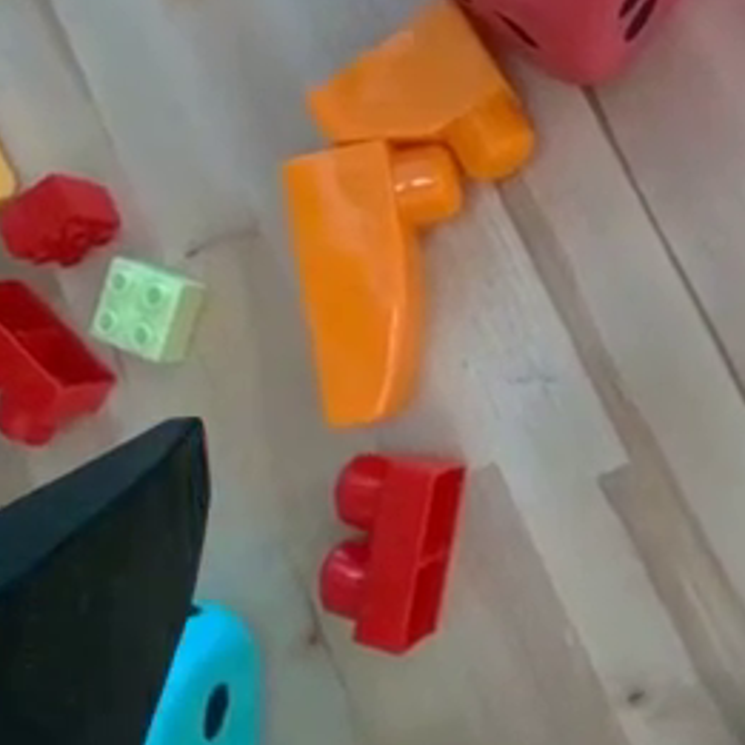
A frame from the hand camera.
If the camera stays put, does the green brick @ (152, 298) need to go right or left to end up horizontally centred? -> right
Is the green brick @ (152, 298) narrow enough for gripper fingers that max out at 0.76 in? (Y/N) -> N
